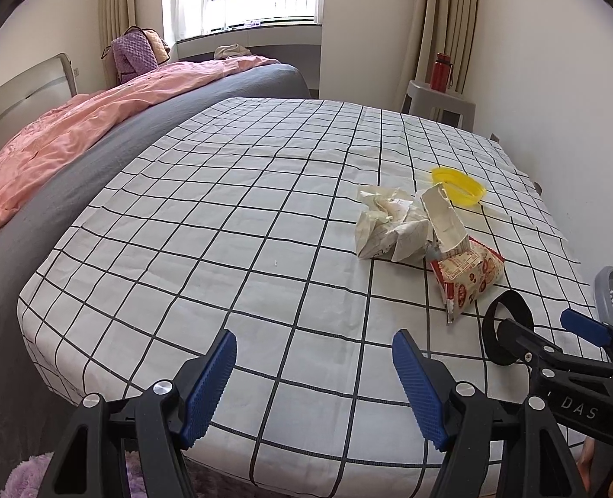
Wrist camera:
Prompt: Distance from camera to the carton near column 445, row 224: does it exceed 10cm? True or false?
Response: True.

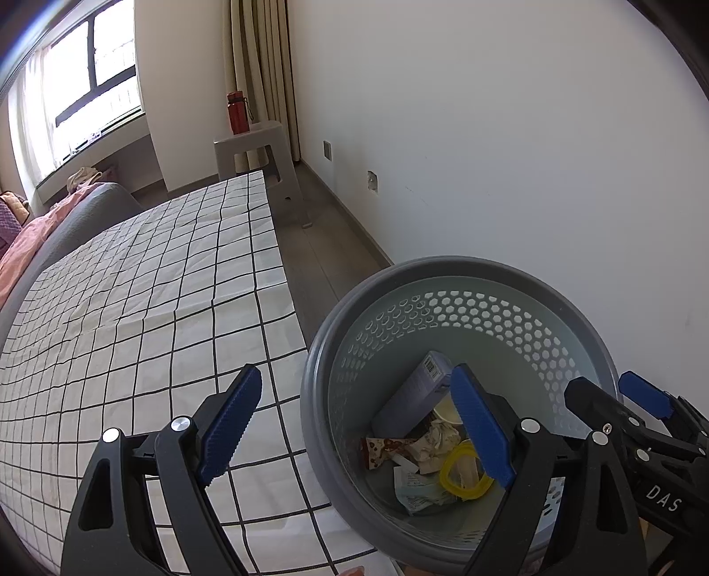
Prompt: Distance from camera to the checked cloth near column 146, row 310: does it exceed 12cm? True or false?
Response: True.

